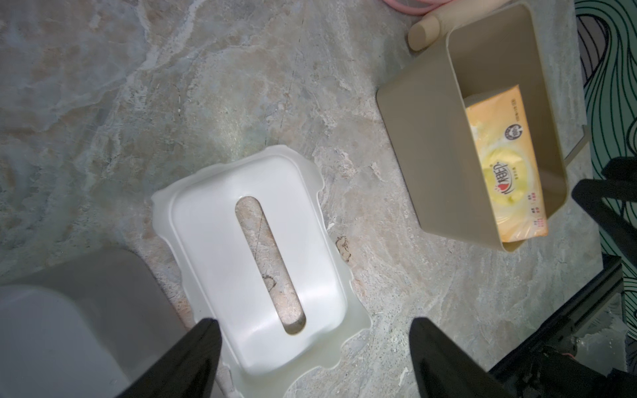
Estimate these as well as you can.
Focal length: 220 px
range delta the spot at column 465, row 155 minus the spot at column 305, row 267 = -4 cm.
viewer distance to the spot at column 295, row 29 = 21 cm.
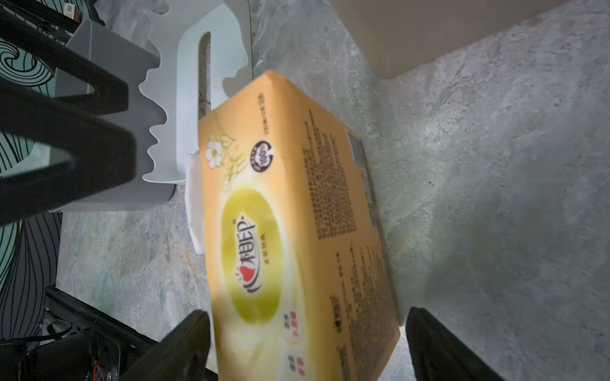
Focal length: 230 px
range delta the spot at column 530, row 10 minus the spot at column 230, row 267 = 3 cm.
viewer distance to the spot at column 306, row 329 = 7 cm.
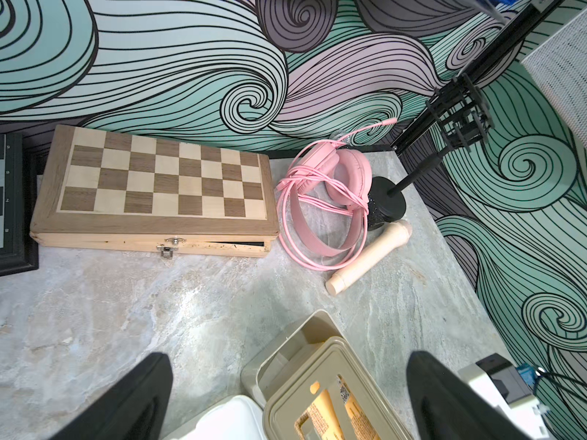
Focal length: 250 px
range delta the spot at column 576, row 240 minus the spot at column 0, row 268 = 22 cm.
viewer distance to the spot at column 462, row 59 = 53 cm.
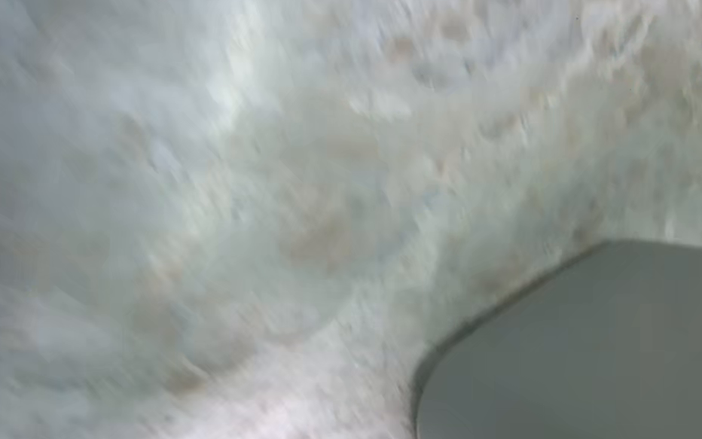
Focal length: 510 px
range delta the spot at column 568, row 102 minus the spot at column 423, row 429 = 2 cm.
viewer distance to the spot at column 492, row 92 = 15 cm.
